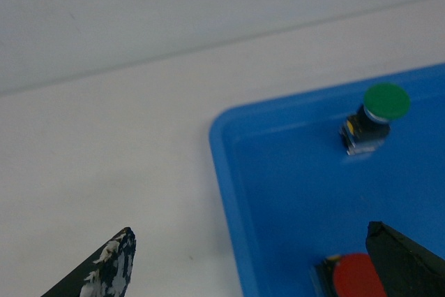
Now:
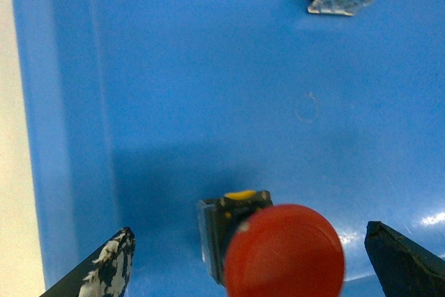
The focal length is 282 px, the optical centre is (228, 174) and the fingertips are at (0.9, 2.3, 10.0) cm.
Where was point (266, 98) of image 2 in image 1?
[335, 204]
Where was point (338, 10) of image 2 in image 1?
[365, 149]
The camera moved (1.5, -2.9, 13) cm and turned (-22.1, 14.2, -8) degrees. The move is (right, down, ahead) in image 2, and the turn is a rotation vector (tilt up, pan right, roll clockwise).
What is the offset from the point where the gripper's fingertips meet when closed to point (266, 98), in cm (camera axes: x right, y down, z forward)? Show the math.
Match in image 1: (335, 204)
Lens distortion: small
Without the rotation = (335, 204) rotated by (22.1, -14.2, 8) degrees = (264, 104)
Shift in y = 104 - 98 = 6 px, too small to triangulate
Estimated depth ≈ 16.0 cm
Right of the camera = (x - centre x) * depth / focal length = (266 - 228) * 16.0 / 282 = 2.2 cm
Down from the camera = (y - centre y) * depth / focal length = (98 - 174) * 16.0 / 282 = -4.3 cm
From the fingertips = (right, down, depth) - fingertips = (2.2, -4.3, 16.0) - (0.9, 2.3, 10.0) = (1.3, -6.6, 6.0) cm
If I closed now, would that point be between the fingertips? no
